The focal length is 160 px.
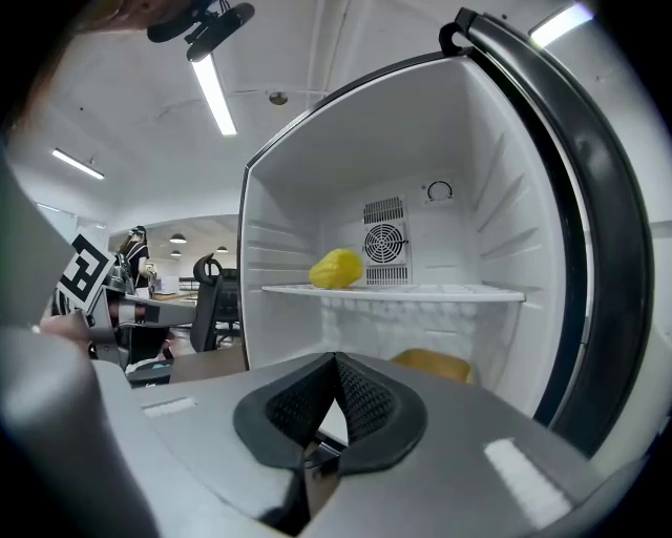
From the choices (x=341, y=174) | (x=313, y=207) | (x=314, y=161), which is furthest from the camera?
(x=313, y=207)

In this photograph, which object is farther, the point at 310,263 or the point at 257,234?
the point at 310,263

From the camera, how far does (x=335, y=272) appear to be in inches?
7.38

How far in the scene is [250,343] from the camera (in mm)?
258

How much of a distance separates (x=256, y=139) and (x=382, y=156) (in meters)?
3.54

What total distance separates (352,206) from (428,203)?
0.570 ft

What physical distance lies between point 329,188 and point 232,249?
13.930 feet

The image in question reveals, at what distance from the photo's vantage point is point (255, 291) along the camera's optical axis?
274 mm

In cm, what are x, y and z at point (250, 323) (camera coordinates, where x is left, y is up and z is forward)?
(15.7, -9.6, 26.2)

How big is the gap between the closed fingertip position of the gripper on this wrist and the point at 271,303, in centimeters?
22.6

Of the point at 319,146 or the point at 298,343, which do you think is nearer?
the point at 319,146

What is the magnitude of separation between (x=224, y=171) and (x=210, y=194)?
1.715ft

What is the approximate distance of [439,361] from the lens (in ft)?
0.70

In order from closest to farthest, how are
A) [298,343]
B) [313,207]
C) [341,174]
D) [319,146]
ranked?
[319,146] → [341,174] → [298,343] → [313,207]

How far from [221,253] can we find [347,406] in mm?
4606

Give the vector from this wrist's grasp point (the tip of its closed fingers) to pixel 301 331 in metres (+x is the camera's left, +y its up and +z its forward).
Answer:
(0.073, -0.090, 0.248)

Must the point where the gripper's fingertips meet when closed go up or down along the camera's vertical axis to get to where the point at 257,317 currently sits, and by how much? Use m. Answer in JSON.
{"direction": "down", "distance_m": 0.036}

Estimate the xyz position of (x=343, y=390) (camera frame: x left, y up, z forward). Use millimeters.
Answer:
(-5, -80, 91)

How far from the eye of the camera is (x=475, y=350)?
208 millimetres

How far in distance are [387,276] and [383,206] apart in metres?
0.15

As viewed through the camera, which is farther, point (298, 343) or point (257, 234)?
point (298, 343)

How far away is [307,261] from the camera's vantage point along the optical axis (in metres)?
0.38

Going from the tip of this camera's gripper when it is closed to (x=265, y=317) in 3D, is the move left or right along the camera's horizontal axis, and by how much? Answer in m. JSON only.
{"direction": "left", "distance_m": 0.130}

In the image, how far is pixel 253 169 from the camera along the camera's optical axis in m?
0.26

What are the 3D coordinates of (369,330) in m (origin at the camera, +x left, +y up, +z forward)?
(-0.073, -0.133, 0.335)

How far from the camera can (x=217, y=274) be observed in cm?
72.3

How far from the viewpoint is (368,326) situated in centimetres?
33.7
